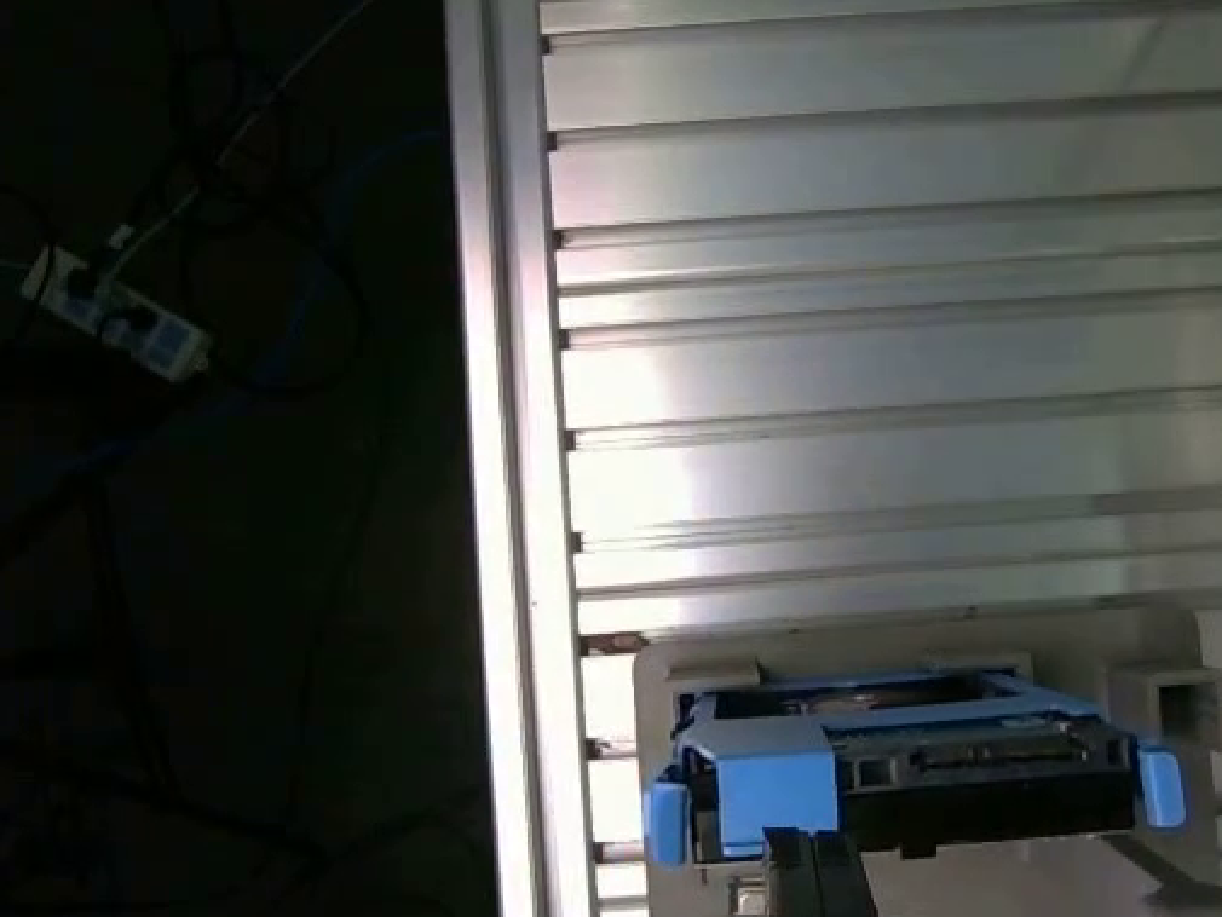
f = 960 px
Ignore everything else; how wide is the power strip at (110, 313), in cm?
7.2cm
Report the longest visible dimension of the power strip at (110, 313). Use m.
0.247m
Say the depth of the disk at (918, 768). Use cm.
21.5cm
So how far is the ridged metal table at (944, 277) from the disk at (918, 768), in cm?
22.5cm
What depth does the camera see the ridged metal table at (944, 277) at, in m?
0.378m
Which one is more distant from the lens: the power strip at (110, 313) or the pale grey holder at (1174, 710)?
The power strip
